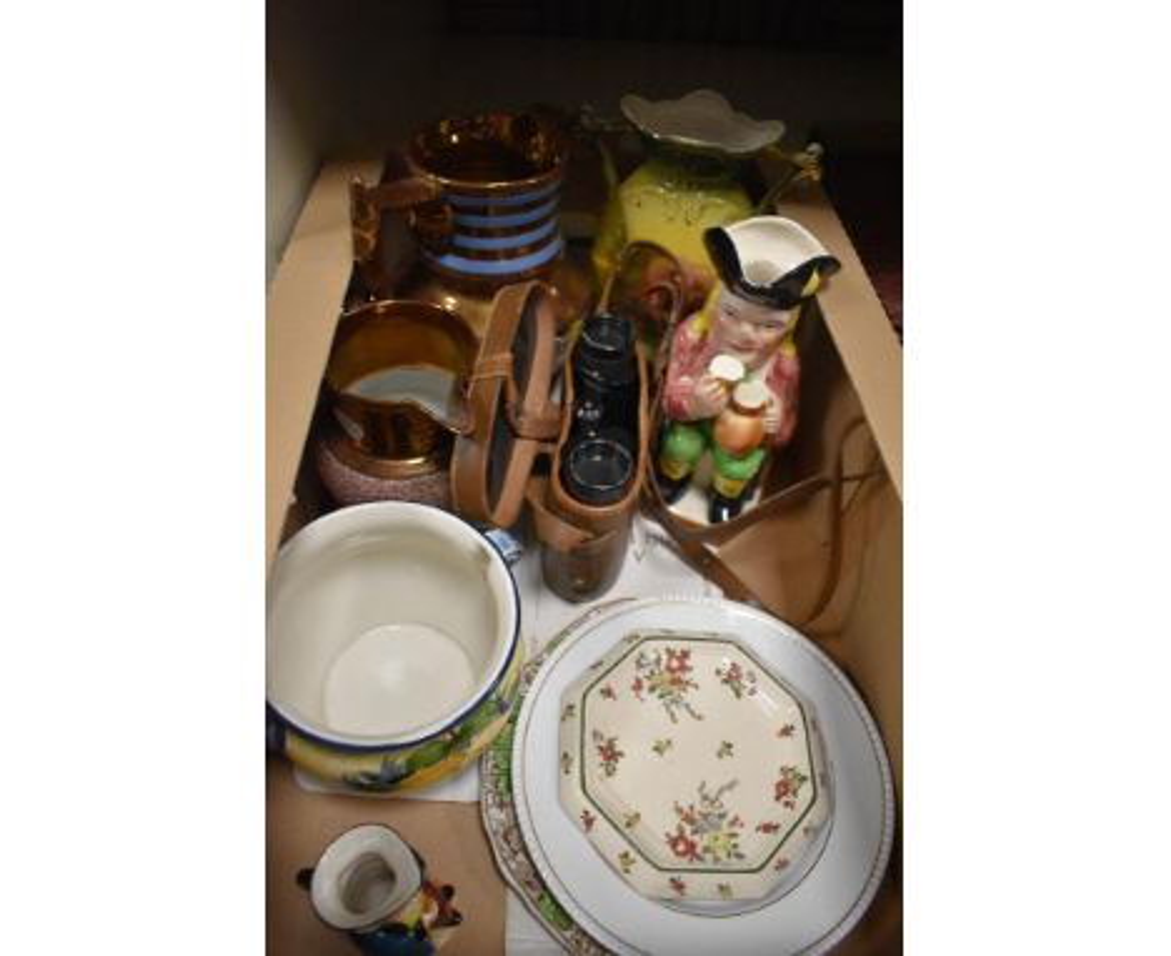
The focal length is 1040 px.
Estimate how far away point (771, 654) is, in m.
0.740
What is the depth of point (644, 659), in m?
0.725
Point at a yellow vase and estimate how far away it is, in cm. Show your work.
Pixel: (671, 208)
Edge pixels: (594, 244), (739, 178)
Size in pixels = √((739 − 594)² + (244 − 178)²) = 159 px
Actual size ≈ 12.3 cm
Depth = focal length × actual size ÷ size in pixels = 1040 × 12.3 ÷ 159 = 80.5 cm
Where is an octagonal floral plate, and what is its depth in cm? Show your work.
Pixel: (691, 767)
Edge pixels: (596, 661), (789, 877)
Size in pixels = √((789 − 596)² + (877 − 661)²) = 290 px
Actual size ≈ 19.2 cm
Depth = focal length × actual size ÷ size in pixels = 1040 × 19.2 ÷ 290 = 68.9 cm
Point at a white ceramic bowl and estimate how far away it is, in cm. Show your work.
Pixel: (389, 646)
Edge pixels: (371, 789), (409, 504)
Size in pixels = √((409 − 371)² + (789 − 504)²) = 288 px
Actual size ≈ 18.9 cm
Depth = focal length × actual size ÷ size in pixels = 1040 × 18.9 ÷ 288 = 68.2 cm
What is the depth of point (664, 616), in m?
0.748
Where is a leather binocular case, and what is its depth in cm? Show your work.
Pixel: (536, 439)
Edge pixels: (499, 291), (584, 599)
Size in pixels = √((584 − 499)² + (599 − 291)²) = 320 px
Actual size ≈ 21.8 cm
Depth = focal length × actual size ÷ size in pixels = 1040 × 21.8 ÷ 320 = 70.8 cm
